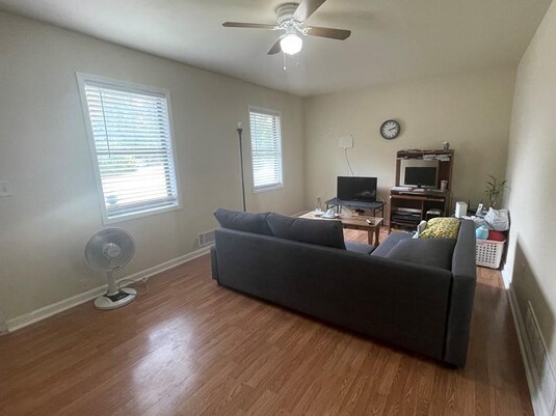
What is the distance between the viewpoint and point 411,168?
13.8ft

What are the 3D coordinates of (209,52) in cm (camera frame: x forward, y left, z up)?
(293, 72, 168)

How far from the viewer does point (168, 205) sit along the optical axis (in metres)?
3.36

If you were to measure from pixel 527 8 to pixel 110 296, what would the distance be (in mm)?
4346

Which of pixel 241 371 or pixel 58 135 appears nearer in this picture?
pixel 241 371

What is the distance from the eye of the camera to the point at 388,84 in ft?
14.4

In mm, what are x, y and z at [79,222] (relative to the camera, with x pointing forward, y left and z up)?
(2616, 1839, -135)

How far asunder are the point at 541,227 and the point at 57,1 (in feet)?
12.0

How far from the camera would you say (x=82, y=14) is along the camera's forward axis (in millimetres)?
2136

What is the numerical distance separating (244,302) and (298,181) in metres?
3.44

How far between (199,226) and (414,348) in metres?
2.88

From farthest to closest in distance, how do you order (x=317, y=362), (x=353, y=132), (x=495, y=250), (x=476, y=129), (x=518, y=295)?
(x=353, y=132) → (x=476, y=129) → (x=495, y=250) → (x=518, y=295) → (x=317, y=362)

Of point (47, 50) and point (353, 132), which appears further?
point (353, 132)

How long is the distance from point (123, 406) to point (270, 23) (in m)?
2.94

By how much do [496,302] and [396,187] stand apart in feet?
7.96

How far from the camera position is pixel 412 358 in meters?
1.74

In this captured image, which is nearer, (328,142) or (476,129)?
(476,129)

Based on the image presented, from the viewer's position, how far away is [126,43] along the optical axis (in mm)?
2700

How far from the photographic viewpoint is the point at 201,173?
144 inches

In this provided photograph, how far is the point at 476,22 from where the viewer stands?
225cm

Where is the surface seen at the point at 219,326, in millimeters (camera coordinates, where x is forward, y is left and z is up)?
(2192, 457, -953)

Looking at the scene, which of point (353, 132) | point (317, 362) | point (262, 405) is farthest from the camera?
point (353, 132)

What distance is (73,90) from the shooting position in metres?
2.48
